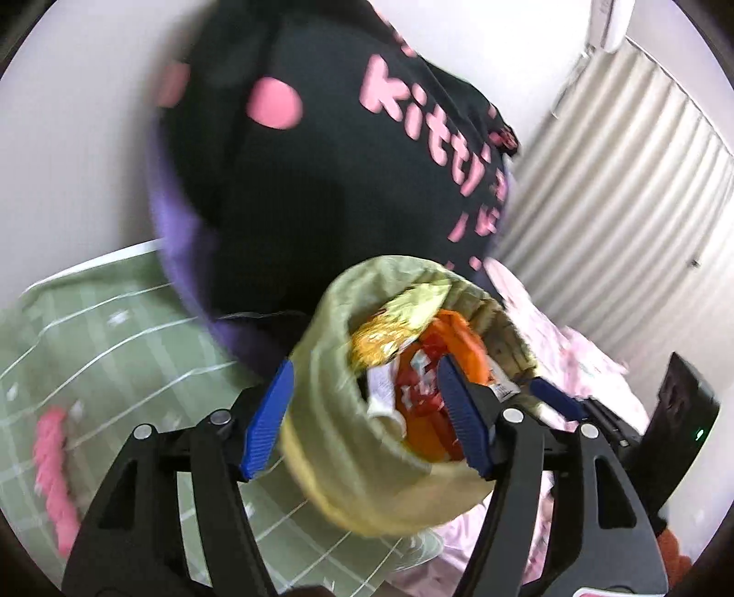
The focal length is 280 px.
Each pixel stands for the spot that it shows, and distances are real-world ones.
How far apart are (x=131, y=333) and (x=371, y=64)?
305mm

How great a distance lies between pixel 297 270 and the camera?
230 mm

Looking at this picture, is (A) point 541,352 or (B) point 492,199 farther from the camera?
(A) point 541,352

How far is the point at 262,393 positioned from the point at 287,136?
0.527 feet

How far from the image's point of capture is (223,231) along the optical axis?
0.587 feet

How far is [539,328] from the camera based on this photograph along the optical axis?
1.163 meters

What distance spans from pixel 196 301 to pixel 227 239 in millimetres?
64

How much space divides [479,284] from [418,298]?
0.758 meters

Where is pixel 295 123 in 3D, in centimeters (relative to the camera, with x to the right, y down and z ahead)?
(-4.5, -11.7, 16.2)

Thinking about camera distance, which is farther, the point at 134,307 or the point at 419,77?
the point at 419,77

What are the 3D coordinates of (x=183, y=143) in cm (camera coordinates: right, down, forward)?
(-11.8, -10.1, 14.0)

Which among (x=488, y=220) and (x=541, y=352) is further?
(x=541, y=352)

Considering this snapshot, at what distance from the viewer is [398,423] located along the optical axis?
19.0cm

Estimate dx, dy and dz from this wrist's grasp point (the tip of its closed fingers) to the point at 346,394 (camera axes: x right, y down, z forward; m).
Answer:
(-0.009, 0.027, 0.038)

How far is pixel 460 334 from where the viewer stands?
0.858 ft

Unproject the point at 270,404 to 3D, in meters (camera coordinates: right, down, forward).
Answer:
(-0.031, 0.037, 0.088)

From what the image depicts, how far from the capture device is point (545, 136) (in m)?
1.312

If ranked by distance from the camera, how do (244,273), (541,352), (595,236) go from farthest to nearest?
(595,236) > (541,352) > (244,273)

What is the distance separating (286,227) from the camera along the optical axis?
0.661 feet

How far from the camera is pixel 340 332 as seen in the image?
0.638 ft

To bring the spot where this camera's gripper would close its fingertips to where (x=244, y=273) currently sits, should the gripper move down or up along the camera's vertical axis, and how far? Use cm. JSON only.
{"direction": "up", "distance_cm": 5.2}

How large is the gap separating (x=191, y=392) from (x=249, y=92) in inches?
8.53

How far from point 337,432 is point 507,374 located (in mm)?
202

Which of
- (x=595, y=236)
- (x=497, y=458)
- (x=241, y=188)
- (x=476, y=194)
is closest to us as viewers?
(x=497, y=458)

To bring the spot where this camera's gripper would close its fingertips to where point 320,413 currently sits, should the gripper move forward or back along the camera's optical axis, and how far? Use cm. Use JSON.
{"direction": "forward", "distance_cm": 4.4}

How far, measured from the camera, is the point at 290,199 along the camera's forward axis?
0.191 meters

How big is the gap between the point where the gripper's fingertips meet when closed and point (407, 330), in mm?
104
